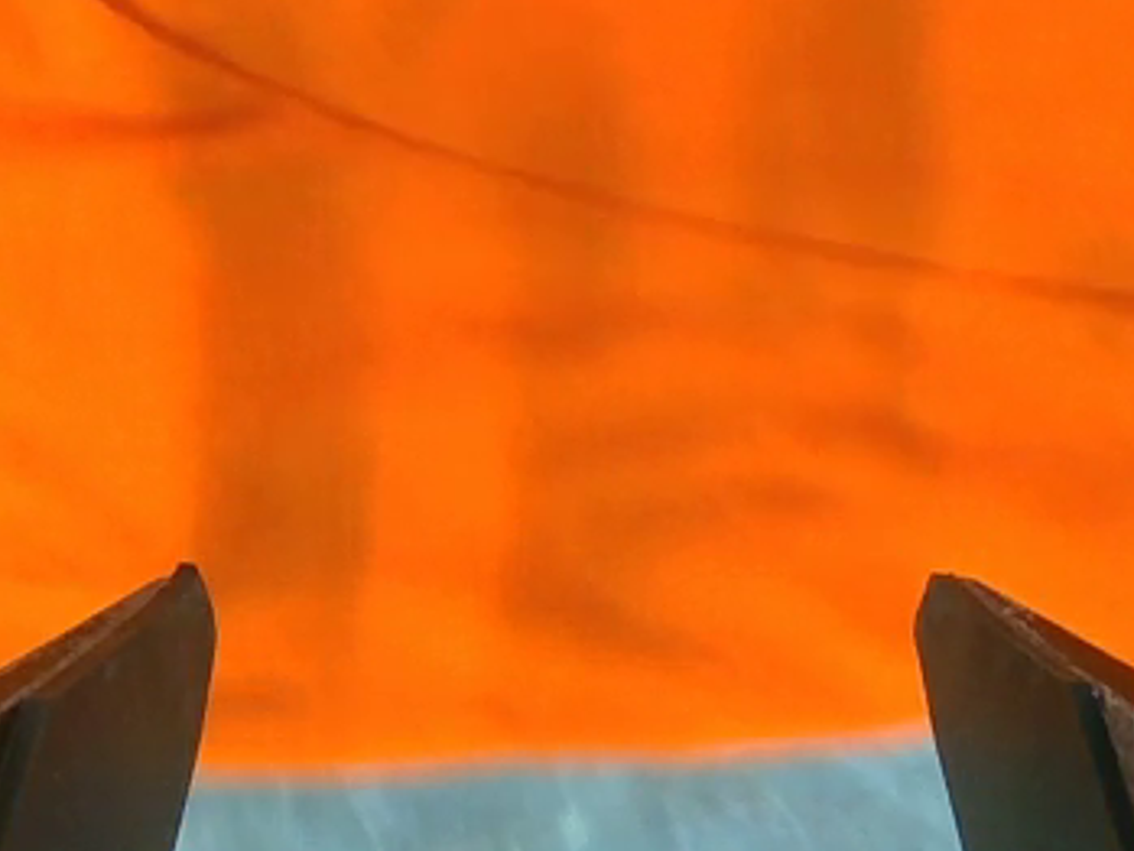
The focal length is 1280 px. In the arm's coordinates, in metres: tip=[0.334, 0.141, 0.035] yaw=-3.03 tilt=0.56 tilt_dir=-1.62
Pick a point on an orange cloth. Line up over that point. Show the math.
Orange cloth: pixel (579, 164)
Spot straight below the gripper: (550, 548)
Gap right in the image ~ 0.003 m
Gap up in the image ~ 0.049 m
Image right, in the arm's axes = (cos(yaw), sin(yaw)) = (cos(-3.03), sin(-3.03)) = (-0.994, -0.111)
Image up, in the arm's axes = (-sin(yaw), cos(yaw)) = (0.111, -0.994)
Move = gap right * image right + gap up * image up = 0.003 * (-0.994, -0.111) + 0.049 * (0.111, -0.994) = (0.002, -0.049) m
Goal = tip + move = (0.334, 0.141) + (0.002, -0.049) = (0.336, 0.092) m
Length of the move = sqrt(0.002**2 + (-0.049)**2) = 0.049 m
Lined up before the move (within 0.02 m)? 0.049 >= 0.02, so no
